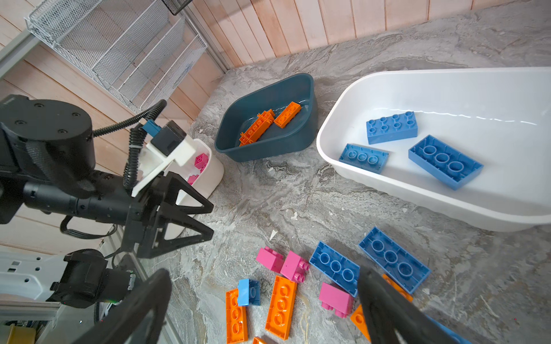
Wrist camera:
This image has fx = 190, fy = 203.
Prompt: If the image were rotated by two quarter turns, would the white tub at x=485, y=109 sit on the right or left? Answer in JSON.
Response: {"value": "left"}

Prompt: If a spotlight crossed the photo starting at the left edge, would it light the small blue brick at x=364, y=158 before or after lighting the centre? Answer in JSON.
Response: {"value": "after"}

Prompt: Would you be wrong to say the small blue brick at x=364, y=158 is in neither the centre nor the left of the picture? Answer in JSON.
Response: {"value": "no"}

